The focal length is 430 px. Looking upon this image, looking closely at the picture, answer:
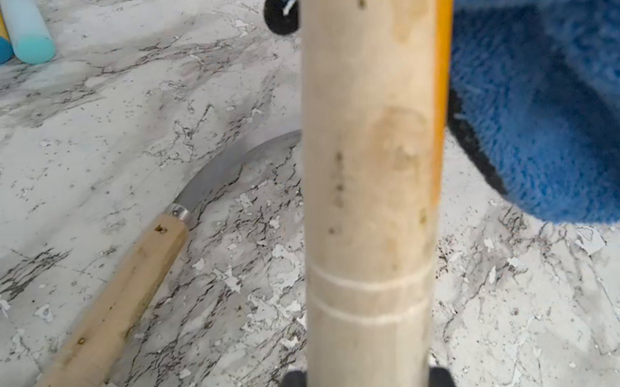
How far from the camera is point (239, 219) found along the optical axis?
277 millimetres

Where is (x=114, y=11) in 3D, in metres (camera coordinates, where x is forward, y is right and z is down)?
(0.380, -0.169, -0.151)

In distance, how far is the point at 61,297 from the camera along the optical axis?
24.2 cm

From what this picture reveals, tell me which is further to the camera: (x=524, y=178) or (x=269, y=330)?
(x=269, y=330)

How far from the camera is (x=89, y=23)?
1.204 ft

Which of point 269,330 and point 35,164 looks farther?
point 35,164

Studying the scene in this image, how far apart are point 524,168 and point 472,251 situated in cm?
20.1

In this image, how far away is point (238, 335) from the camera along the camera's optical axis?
23.8 centimetres

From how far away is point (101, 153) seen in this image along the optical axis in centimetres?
29.4

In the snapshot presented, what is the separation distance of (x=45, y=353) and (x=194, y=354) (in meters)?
0.07

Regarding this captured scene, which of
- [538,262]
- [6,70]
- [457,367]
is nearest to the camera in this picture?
[457,367]

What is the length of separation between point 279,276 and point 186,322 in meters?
0.05

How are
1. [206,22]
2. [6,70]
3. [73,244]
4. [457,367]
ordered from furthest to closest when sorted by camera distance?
[206,22], [6,70], [73,244], [457,367]

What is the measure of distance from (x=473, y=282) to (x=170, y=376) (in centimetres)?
17.7

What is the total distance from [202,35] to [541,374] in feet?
1.13

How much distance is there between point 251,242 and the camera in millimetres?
269

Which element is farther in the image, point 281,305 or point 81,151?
point 81,151

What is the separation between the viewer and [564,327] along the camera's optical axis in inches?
10.06

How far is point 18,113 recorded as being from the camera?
306 millimetres

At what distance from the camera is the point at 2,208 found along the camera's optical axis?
0.27 meters

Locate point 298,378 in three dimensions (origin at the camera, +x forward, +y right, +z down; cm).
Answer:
(8.1, -0.1, 3.1)

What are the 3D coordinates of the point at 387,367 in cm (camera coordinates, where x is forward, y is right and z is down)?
(6.6, 1.2, 2.4)

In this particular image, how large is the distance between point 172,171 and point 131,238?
0.05 metres
